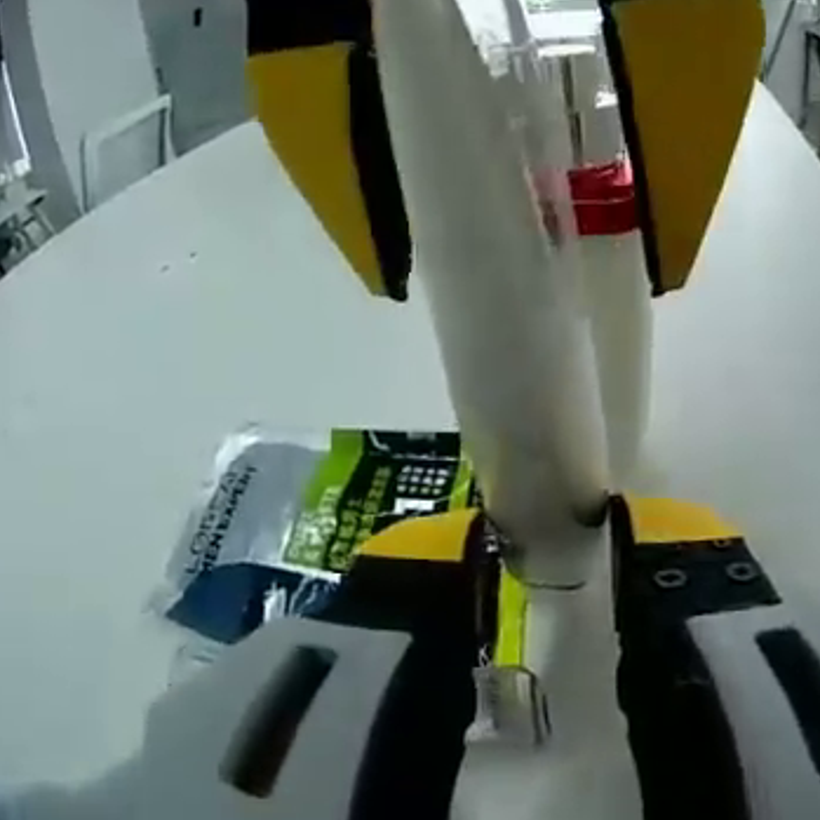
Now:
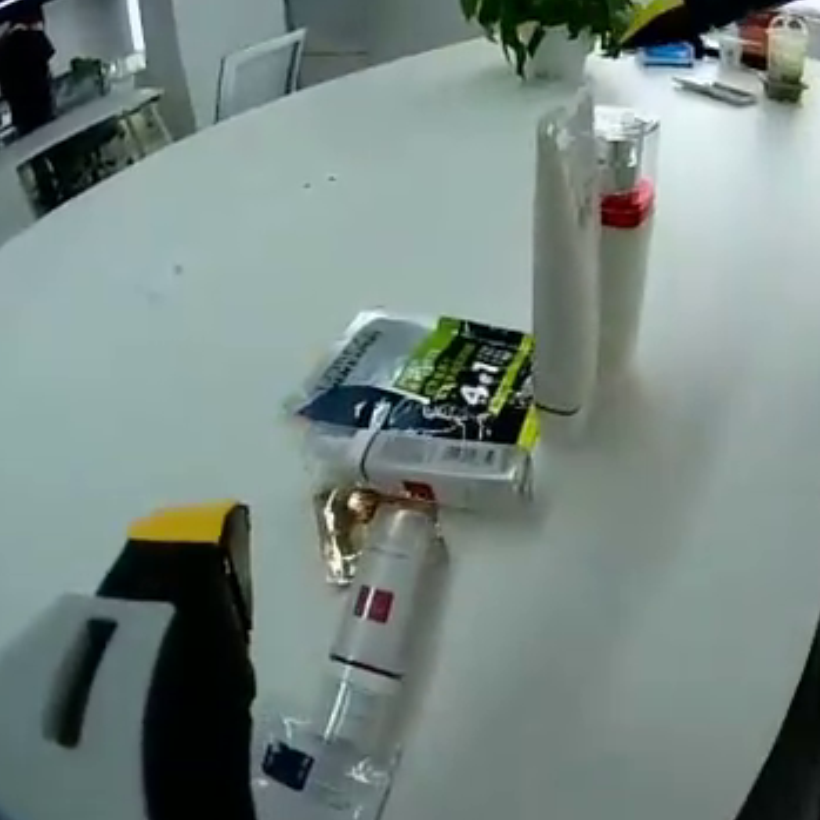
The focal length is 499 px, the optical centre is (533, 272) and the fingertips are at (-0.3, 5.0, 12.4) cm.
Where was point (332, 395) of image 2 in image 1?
[205, 583]
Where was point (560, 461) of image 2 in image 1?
[570, 656]
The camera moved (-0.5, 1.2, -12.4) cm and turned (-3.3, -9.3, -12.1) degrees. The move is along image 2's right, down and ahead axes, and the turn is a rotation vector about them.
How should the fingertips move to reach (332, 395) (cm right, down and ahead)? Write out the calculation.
Same point in image 1: (205, 583)
Lens distortion: too large to triangulate
Estimated depth ≈ 29.4 cm
Right of the camera ≈ -12.8 cm
Down from the camera ≈ 7.9 cm
Offset = (right, down, depth) − fingertips = (-12.8, 7.9, 29.4) − (-0.3, 5.0, 12.4) = (-12.5, 2.9, 17.0) cm
Is that point where the fingertips would close? no
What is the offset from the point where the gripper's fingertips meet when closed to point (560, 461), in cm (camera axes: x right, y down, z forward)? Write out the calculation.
Same point in image 1: (570, 656)
Lens distortion: too large to triangulate
Estimated depth ≈ 25.9 cm
Right of the camera ≈ 1.5 cm
Down from the camera ≈ 10.4 cm
Offset = (right, down, depth) − fingertips = (1.5, 10.4, 25.9) − (-0.3, 5.0, 12.4) = (1.8, 5.4, 13.5) cm
Is that point where the fingertips would close? no
